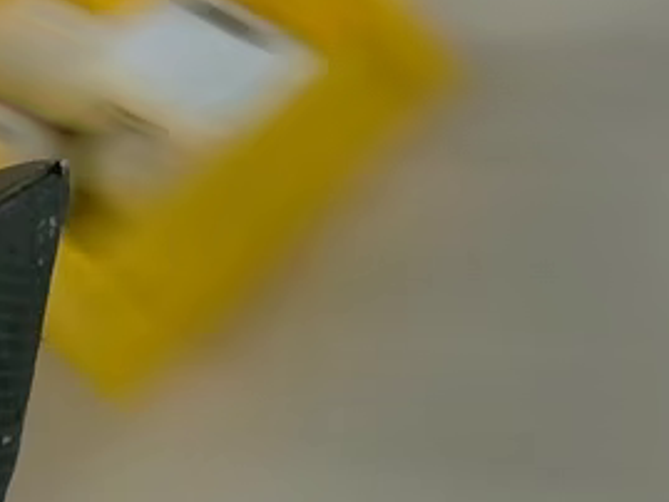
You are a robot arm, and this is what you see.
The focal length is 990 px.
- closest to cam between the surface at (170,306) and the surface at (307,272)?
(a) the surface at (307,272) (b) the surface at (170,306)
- (b)
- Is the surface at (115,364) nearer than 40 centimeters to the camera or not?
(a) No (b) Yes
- (b)
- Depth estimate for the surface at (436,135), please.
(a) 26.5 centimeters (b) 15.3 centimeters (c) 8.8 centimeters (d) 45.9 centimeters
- (a)
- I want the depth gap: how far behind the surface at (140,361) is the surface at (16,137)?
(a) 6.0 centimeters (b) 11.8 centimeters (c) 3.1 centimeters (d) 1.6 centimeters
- (a)
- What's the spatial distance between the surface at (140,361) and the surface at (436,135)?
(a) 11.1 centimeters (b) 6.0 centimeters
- (a)
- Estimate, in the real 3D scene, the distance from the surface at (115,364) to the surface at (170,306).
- 1.6 centimeters
